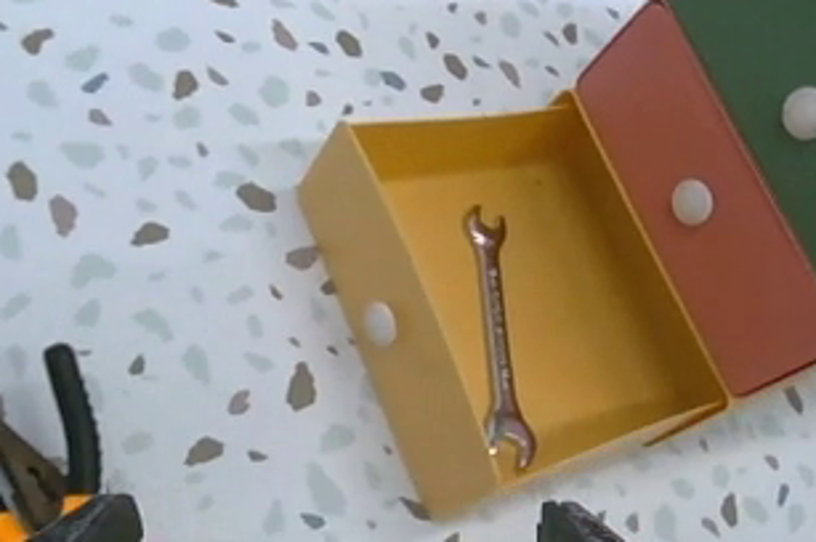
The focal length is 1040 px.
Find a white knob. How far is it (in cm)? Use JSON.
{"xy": [806, 112], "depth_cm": 43.0}
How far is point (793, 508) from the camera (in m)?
0.603
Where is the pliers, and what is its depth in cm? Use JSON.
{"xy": [49, 492], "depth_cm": 40.4}
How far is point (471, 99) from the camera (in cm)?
62.0
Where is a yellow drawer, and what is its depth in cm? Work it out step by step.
Location: (610, 365)
Opposite edges: (441, 121), (579, 461)
Span in the image = √((579 − 441)² + (461 − 121)²) = 367 px
Physical span ≈ 18.9 cm
Distance = focal length × physical span ÷ span in the image = 1040 × 18.9 ÷ 367 = 53.6 cm
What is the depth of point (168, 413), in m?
0.452
